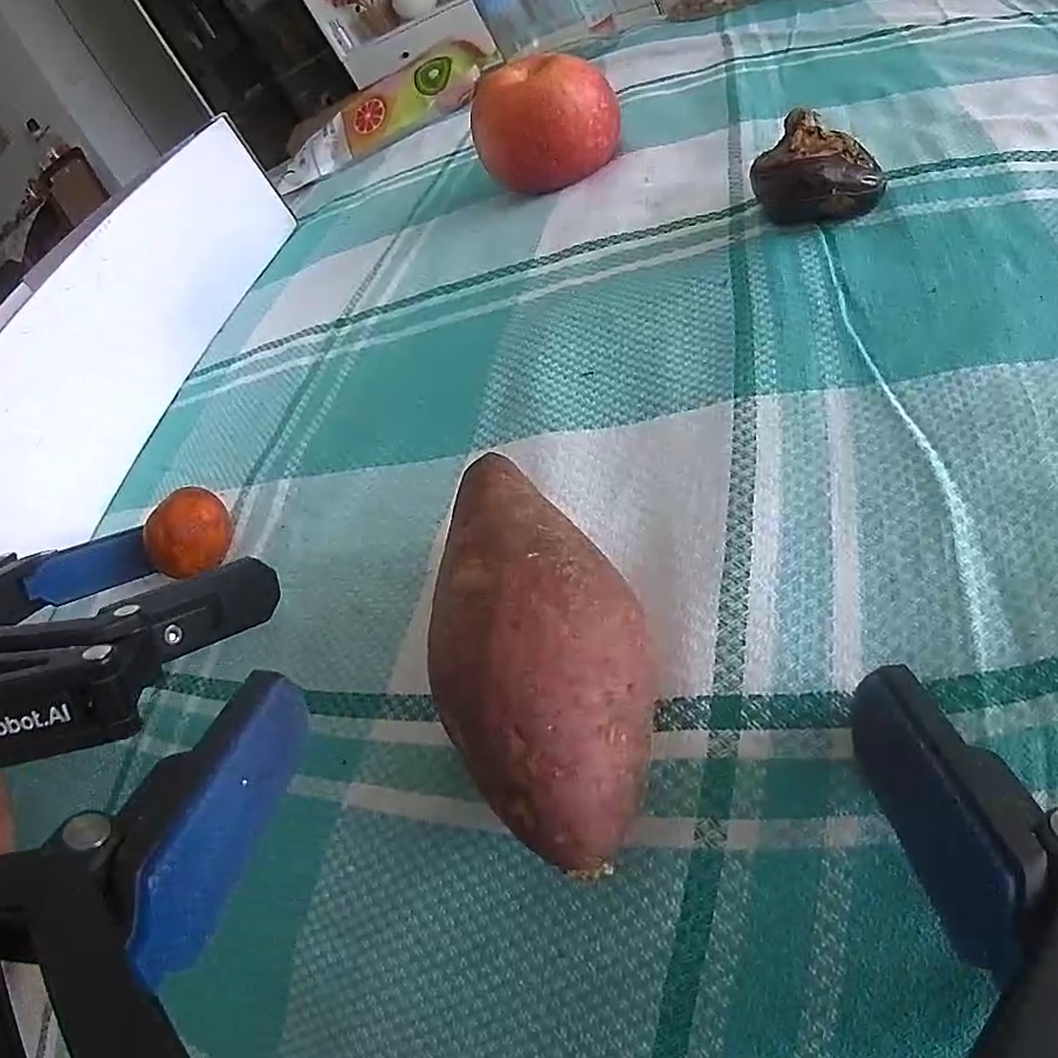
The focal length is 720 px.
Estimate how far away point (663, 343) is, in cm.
20.1
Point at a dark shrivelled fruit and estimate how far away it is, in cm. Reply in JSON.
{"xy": [819, 177], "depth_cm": 18.8}
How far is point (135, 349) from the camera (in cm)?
32.7
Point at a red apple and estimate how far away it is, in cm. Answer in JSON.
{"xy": [547, 118], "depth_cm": 27.7}
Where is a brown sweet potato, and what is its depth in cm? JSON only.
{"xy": [540, 663], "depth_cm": 10.7}
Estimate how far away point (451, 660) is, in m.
0.11
